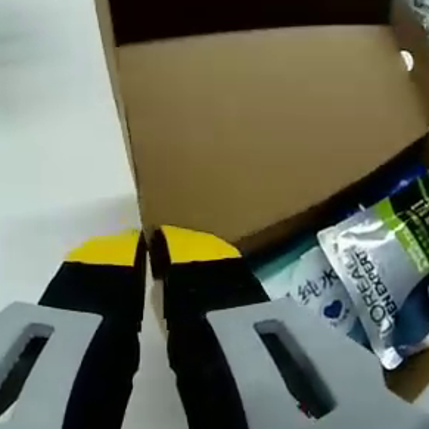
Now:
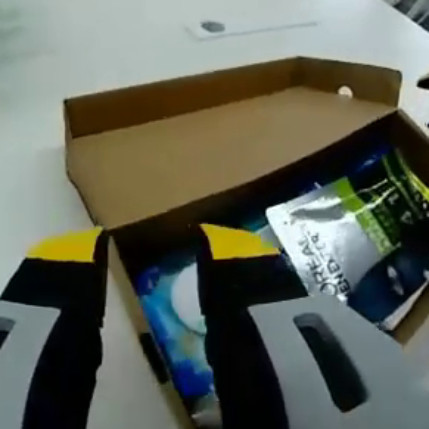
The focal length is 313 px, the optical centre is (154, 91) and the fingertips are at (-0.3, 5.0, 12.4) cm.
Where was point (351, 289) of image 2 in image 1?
[397, 310]
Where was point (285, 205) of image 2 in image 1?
[334, 228]
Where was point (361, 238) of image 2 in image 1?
[404, 258]
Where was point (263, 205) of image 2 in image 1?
[315, 228]
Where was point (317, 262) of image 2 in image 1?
[366, 285]
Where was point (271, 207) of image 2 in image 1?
[322, 230]
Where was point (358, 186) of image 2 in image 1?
[398, 208]
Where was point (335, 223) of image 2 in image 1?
[379, 244]
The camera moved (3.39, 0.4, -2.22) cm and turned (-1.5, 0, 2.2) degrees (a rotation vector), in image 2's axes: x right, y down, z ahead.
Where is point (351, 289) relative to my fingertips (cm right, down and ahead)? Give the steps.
Match in image 1: (397, 310)
Lens distortion: too large to triangulate
Depth by eye ≈ 14.0 cm
Right of the camera ≈ 12.7 cm
Down from the camera ≈ 12.7 cm
Offset = (right, down, depth) − fingertips = (12.7, 12.7, 14.0) − (-0.3, 5.0, 12.4) = (13.0, 7.7, 1.6) cm
Is that point where the fingertips would close? no
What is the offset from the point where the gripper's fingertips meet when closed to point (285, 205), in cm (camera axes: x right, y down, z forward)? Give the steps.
Match in image 1: (334, 228)
Lens distortion: too large to triangulate
Depth by eye ≈ 20.1 cm
Right of the camera ≈ 9.5 cm
Down from the camera ≈ 8.2 cm
Offset = (right, down, depth) − fingertips = (9.5, 8.2, 20.1) − (-0.3, 5.0, 12.4) = (9.8, 3.2, 7.7) cm
Is that point where the fingertips would close? no
